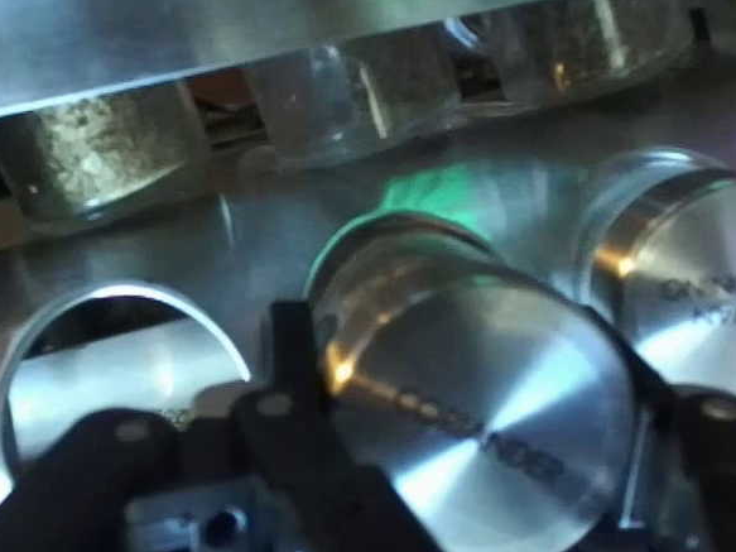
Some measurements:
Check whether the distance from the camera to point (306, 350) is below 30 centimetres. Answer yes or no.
Yes
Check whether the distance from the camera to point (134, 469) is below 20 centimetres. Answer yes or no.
Yes
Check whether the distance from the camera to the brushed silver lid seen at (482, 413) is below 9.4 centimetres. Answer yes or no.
No
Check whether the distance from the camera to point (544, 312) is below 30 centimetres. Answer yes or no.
Yes
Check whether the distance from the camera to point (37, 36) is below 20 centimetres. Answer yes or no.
Yes
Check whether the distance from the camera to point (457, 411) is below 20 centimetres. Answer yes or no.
Yes
